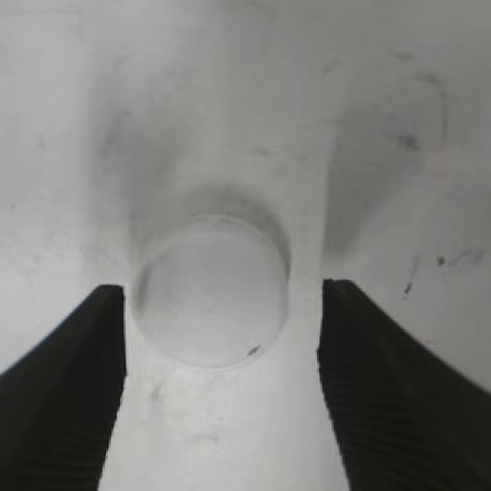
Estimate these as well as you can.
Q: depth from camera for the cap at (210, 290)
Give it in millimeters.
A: 128 millimeters
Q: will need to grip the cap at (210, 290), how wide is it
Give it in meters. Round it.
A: 0.04 meters
